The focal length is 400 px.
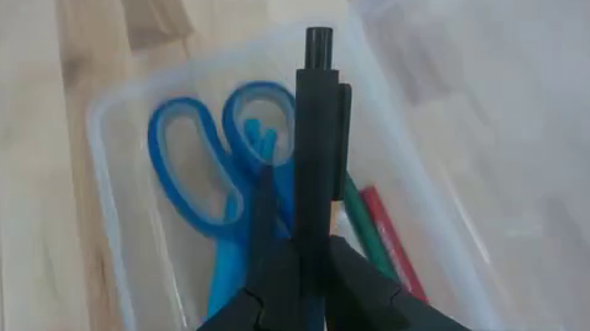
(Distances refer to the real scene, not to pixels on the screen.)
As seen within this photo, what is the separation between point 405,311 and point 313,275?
3.2cm

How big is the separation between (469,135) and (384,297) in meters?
0.158

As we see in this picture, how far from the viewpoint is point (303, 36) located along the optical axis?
0.769ft

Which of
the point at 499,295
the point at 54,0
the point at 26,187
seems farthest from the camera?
the point at 54,0

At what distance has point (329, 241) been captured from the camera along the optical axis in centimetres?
10.1

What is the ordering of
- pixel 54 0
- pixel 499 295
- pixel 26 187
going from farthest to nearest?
pixel 54 0
pixel 26 187
pixel 499 295

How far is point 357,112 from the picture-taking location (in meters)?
0.215

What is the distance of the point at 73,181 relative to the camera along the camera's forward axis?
0.210 m

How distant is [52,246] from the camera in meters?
0.198

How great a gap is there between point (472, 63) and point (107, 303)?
22.5cm

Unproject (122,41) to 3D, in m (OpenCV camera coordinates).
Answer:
(-0.105, -0.076, 0.241)

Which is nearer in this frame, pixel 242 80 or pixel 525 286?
pixel 525 286

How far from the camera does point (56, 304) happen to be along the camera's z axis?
0.614 feet

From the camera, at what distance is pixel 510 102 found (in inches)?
8.40

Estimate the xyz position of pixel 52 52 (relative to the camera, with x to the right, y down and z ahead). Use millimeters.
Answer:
(-150, -70, 241)

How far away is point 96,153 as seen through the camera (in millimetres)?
215

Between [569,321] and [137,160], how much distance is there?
21.8cm

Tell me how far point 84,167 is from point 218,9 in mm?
122

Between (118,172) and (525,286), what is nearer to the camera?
(525,286)

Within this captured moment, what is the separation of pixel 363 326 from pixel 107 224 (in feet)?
0.571

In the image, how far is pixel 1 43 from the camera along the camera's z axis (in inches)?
9.67

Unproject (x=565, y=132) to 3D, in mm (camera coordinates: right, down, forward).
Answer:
(133, -16, 206)

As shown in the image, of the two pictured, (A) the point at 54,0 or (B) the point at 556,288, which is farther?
(A) the point at 54,0
